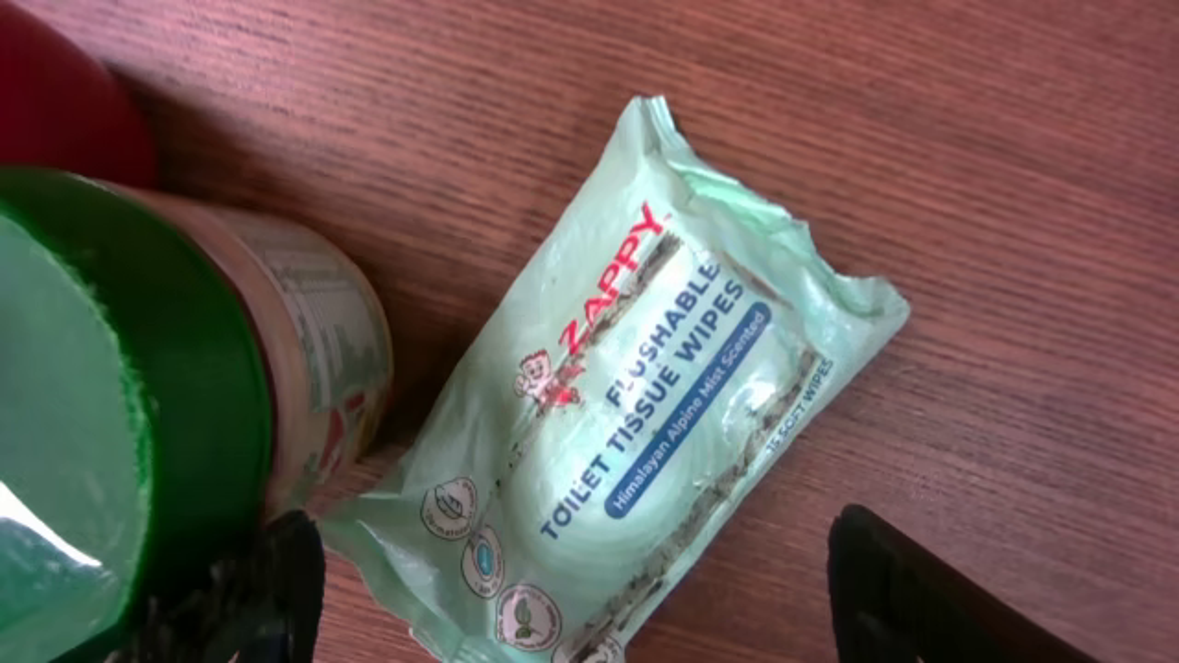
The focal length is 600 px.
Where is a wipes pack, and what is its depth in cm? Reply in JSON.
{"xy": [677, 337], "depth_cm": 11.0}
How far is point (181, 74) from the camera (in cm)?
13.9
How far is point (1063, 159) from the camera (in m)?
0.141
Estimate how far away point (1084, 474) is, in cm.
14.8
